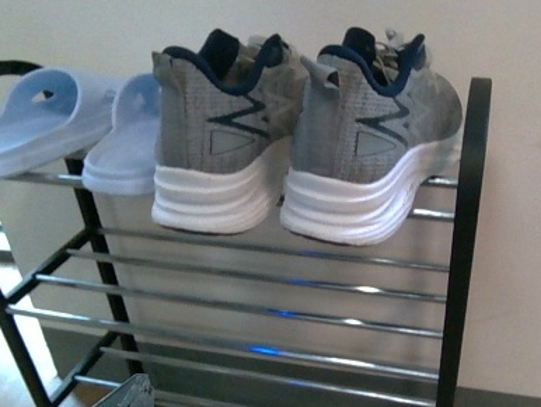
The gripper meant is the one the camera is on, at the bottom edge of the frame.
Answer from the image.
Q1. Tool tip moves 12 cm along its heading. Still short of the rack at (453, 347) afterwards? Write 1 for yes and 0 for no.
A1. 1

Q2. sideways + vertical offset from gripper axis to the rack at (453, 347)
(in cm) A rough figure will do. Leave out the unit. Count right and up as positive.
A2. +8, -20

